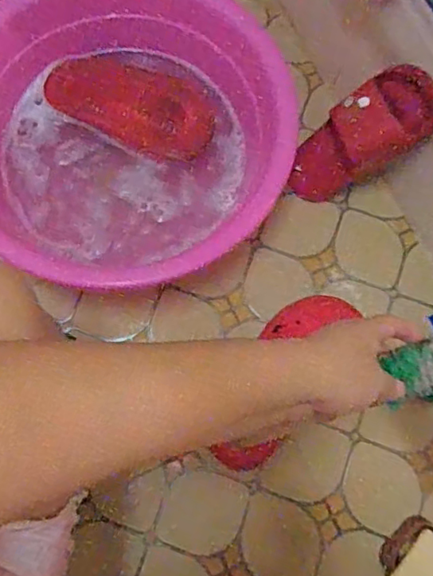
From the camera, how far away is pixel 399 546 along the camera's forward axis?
2.409 ft

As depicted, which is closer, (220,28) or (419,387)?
(419,387)

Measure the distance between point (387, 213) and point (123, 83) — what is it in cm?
43.7

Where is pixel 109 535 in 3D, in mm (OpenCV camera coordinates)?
(-131, 299, 709)

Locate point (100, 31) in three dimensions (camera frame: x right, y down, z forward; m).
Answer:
(-0.173, -0.386, 0.824)

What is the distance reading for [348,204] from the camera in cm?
83.5

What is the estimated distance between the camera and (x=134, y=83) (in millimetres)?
845

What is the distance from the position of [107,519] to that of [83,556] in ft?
0.156

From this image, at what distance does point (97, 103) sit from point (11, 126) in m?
0.133

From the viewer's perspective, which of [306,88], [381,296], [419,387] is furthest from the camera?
[306,88]

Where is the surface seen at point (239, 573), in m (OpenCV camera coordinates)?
(0.028, 0.350, 0.734)

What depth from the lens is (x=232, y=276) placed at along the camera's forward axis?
0.823m

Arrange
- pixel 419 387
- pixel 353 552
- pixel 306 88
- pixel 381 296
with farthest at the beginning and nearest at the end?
pixel 306 88 > pixel 381 296 > pixel 353 552 > pixel 419 387

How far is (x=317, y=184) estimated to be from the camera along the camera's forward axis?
0.828 m

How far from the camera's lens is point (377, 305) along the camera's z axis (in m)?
0.822

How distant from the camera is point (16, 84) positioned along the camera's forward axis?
78.8 cm

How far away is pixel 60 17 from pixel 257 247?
1.446 feet

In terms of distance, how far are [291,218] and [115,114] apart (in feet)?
1.008

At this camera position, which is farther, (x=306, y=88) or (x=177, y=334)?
(x=306, y=88)

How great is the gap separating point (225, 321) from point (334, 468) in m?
0.236

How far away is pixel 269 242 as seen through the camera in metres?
0.830

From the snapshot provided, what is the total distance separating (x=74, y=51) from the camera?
82.2 centimetres
